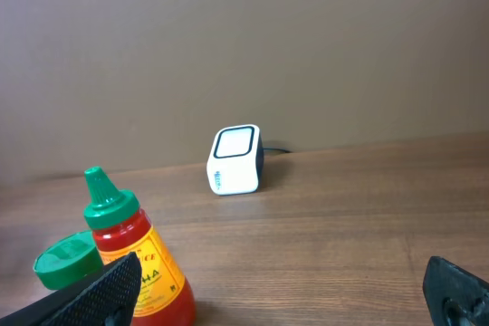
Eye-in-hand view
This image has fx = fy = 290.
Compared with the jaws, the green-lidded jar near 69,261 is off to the left.
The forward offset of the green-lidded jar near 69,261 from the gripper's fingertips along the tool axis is 15.2 centimetres.
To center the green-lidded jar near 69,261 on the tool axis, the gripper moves 21.6 centimetres to the left and 14.2 centimetres down.
